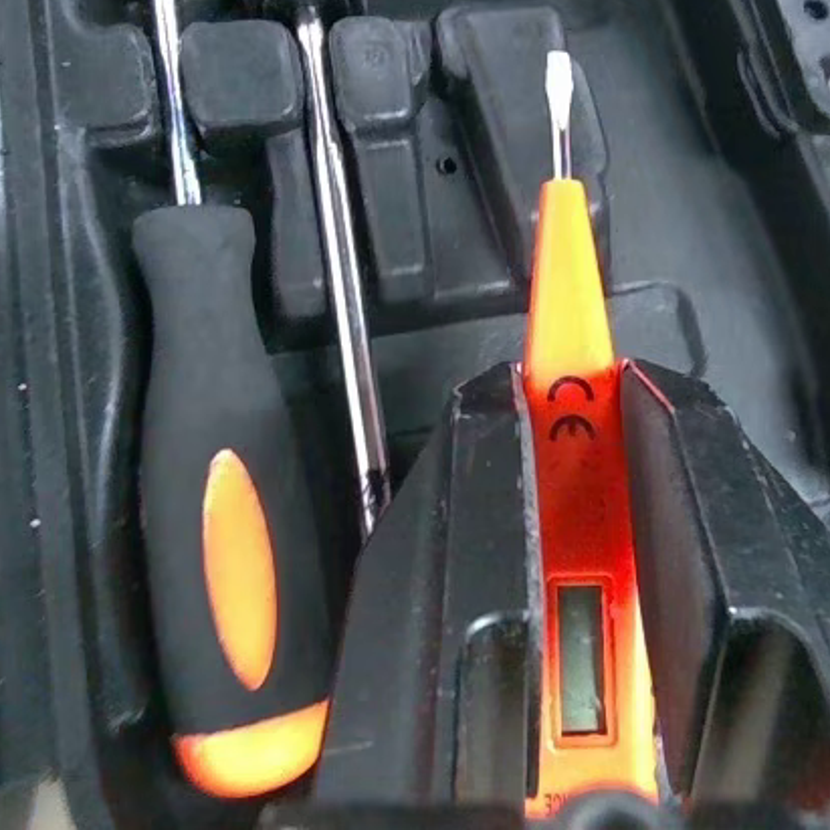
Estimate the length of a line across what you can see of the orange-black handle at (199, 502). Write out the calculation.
Physical size ≈ 2.2 cm
Opposite edges: (141, 510), (306, 490)
Apparent size = √((306 − 141)² + (510 − 490)²) = 166 px
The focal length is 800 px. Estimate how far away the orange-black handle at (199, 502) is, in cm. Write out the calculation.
Distance from the camera = focal length × physical size ÷ apparent size = 800 × 2.2 ÷ 166 = 10.6 cm
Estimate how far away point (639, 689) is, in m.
0.092
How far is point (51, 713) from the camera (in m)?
0.096
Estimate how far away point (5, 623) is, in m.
0.099
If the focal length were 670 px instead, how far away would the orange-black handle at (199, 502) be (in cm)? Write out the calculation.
Distance from the camera = focal length × physical size ÷ apparent size = 670 × 2.2 ÷ 166 = 8.9 cm
